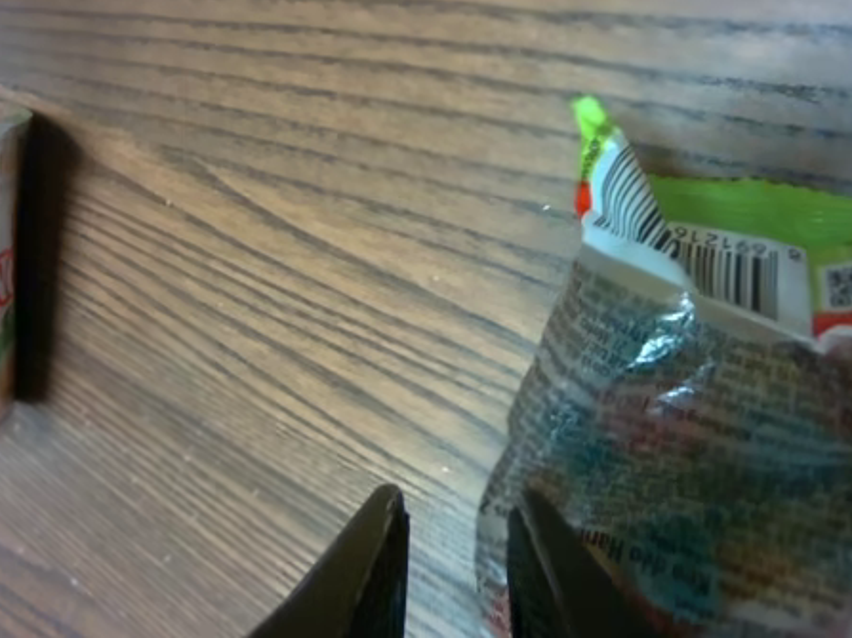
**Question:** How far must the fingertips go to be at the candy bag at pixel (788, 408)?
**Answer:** 2.3 in

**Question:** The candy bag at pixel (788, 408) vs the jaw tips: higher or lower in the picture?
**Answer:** higher

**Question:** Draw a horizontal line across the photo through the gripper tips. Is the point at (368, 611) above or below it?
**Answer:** below

